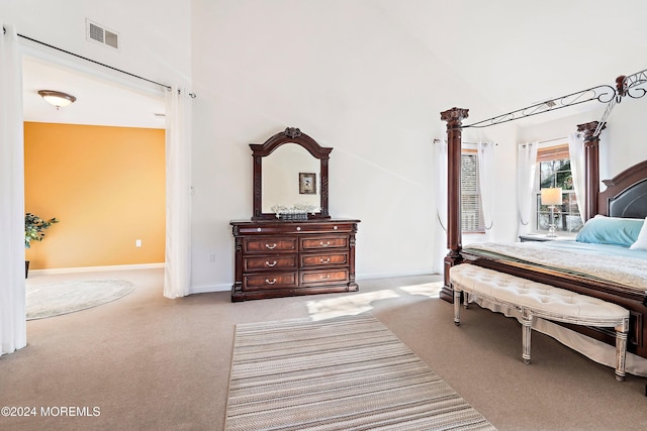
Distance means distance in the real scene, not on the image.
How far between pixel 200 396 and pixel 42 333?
6.50 feet

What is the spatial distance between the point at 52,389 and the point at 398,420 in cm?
211

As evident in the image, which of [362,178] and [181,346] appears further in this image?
[362,178]

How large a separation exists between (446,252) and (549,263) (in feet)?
8.75

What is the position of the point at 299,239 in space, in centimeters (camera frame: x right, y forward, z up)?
(-30, 398, -31)

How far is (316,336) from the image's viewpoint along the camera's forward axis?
2.78 meters

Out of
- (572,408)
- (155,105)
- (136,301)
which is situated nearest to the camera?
(572,408)

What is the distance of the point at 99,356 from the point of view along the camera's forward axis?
7.88ft

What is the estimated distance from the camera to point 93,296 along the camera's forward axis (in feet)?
13.1

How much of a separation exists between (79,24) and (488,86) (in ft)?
18.0

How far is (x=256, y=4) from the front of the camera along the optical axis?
423 centimetres

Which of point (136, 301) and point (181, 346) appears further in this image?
point (136, 301)

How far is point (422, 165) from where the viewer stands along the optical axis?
17.1 ft

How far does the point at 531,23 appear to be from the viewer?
3799 millimetres

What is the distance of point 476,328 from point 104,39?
4604 mm

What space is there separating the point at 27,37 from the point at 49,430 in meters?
2.83

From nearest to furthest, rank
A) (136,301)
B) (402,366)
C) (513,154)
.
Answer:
(402,366) < (136,301) < (513,154)

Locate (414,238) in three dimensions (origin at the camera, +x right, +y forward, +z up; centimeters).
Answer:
(151, 519, -38)

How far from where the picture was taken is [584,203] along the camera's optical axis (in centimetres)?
453

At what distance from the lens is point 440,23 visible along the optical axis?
4.51 meters

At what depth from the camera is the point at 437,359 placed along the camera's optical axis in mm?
2363

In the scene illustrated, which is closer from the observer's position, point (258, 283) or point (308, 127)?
point (258, 283)

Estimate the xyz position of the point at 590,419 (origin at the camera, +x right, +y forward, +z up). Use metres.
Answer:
(1.44, 1.71, -1.10)
